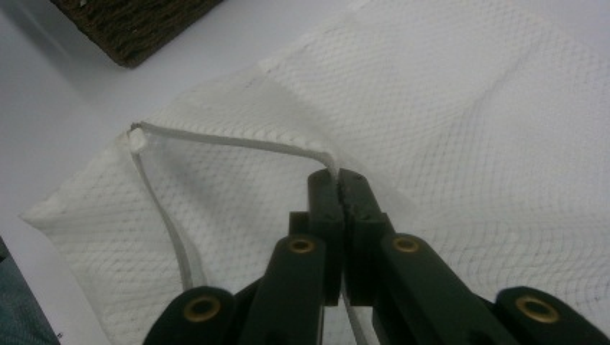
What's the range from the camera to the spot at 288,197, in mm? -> About 203 mm
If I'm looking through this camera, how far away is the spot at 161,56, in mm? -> About 267 mm
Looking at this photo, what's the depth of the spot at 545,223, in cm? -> About 18.5 cm
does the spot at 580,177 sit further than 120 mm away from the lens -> Yes
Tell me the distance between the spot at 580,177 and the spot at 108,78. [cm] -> About 35.6 cm
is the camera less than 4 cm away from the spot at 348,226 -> No
